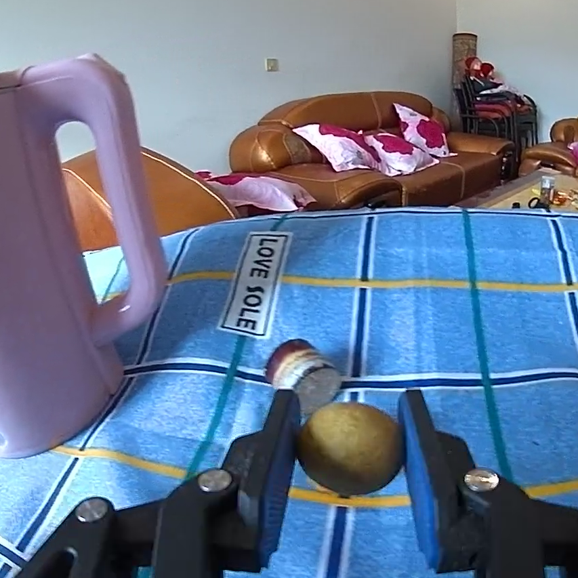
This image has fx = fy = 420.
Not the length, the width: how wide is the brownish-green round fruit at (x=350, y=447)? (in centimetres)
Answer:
Probably around 2.7 centimetres.
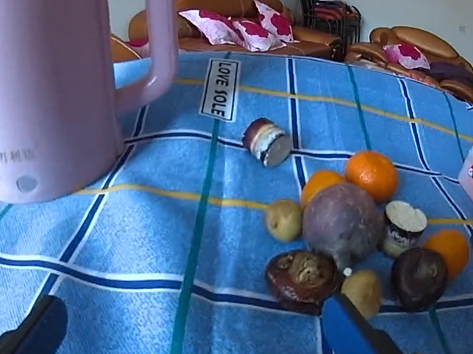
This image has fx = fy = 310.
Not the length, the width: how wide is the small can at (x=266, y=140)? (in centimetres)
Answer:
Probably around 4.1 centimetres.
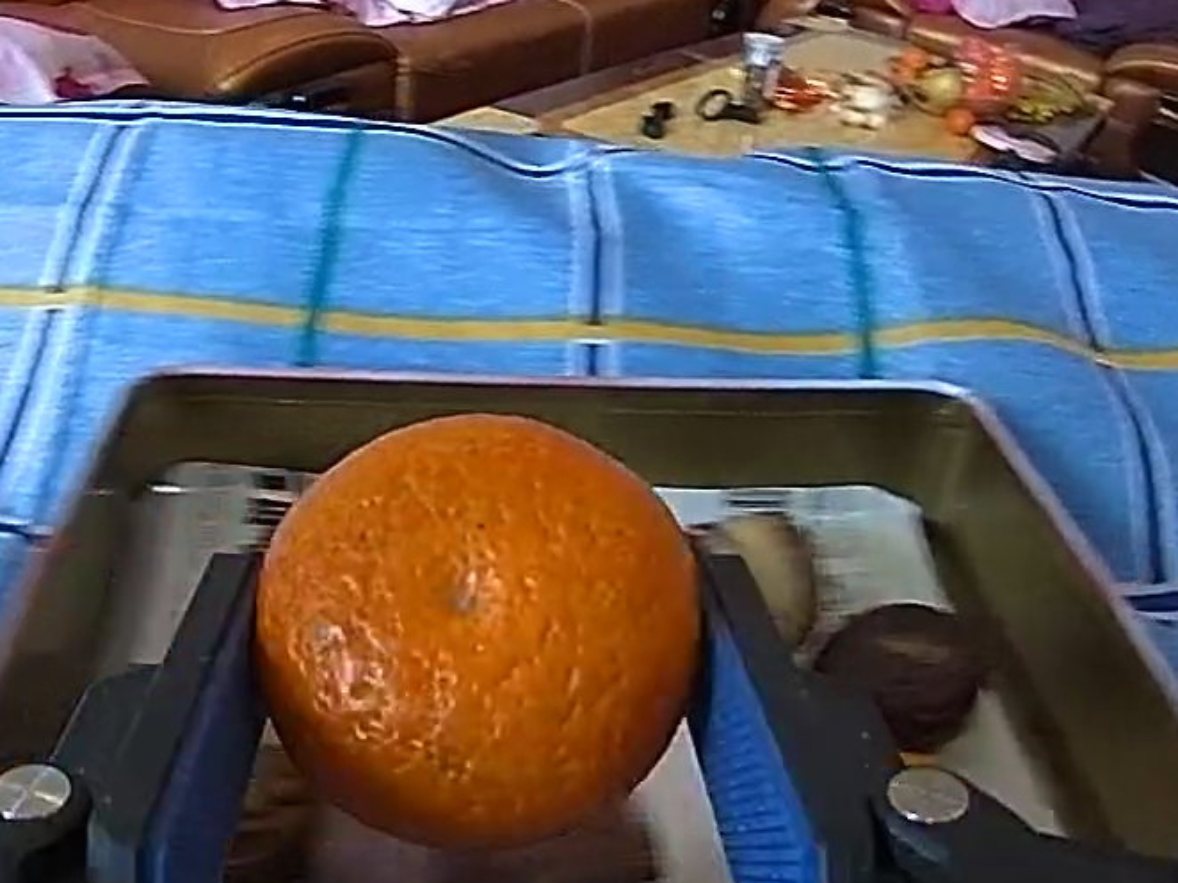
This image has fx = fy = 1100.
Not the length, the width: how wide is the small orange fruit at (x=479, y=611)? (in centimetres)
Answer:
Probably around 4.3 centimetres.
